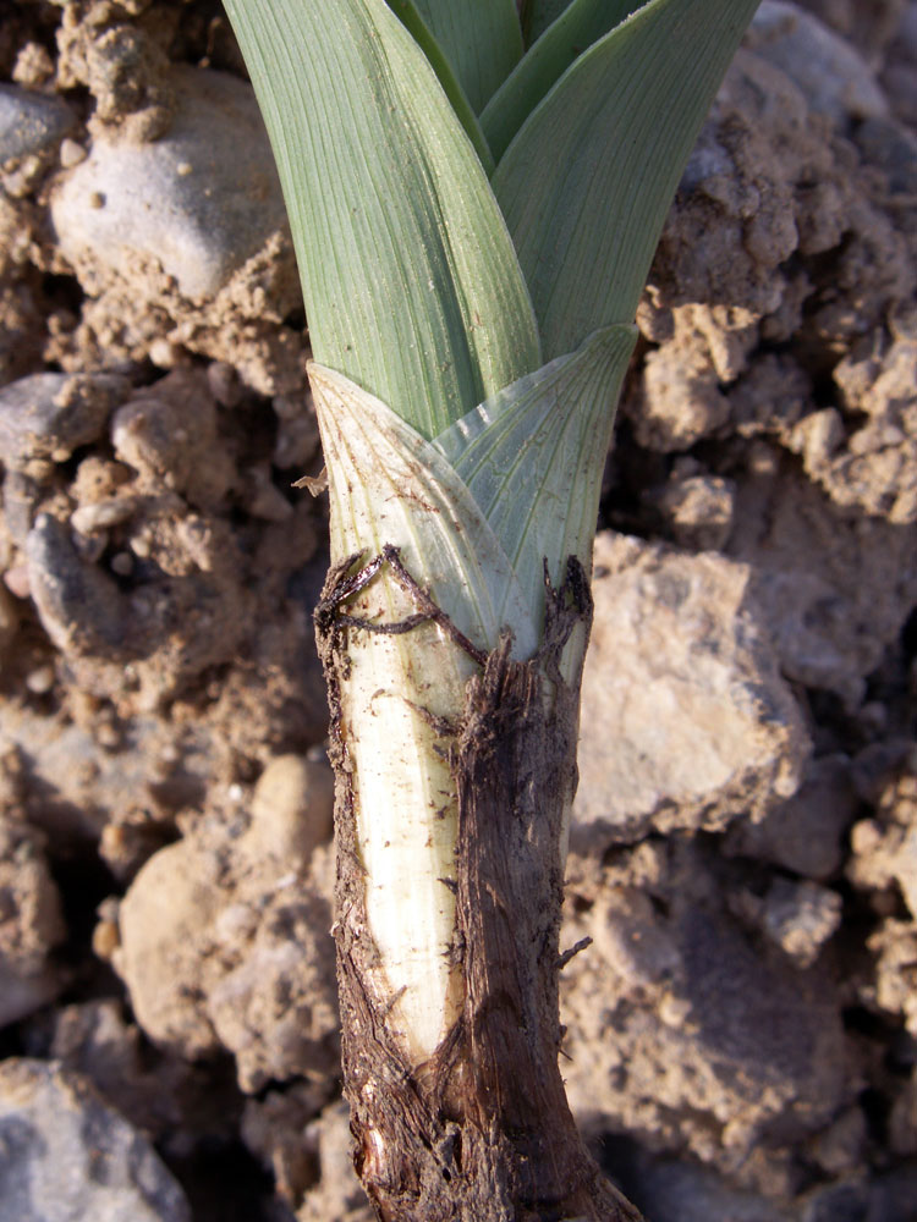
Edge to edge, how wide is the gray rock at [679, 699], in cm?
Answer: 2.9
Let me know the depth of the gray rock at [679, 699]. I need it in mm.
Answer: 128
